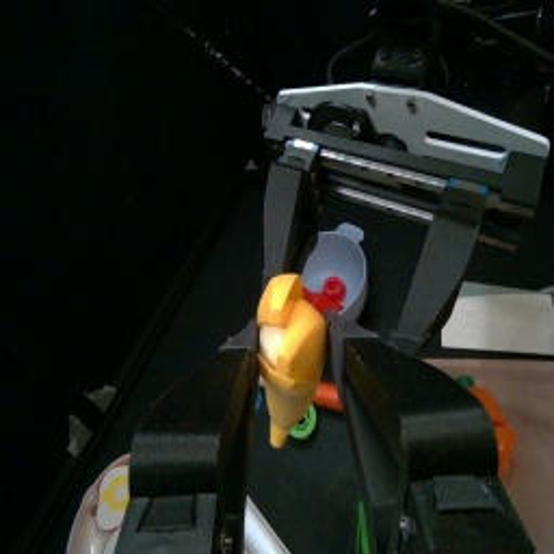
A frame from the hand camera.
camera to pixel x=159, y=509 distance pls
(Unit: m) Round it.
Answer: 0.07m
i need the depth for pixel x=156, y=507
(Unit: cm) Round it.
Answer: 7cm
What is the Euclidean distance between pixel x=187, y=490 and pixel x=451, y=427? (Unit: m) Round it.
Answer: 0.06m
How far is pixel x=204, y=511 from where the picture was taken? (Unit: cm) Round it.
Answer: 7cm
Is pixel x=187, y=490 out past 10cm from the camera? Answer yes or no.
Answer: no
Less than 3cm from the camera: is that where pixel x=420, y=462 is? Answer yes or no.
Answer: no
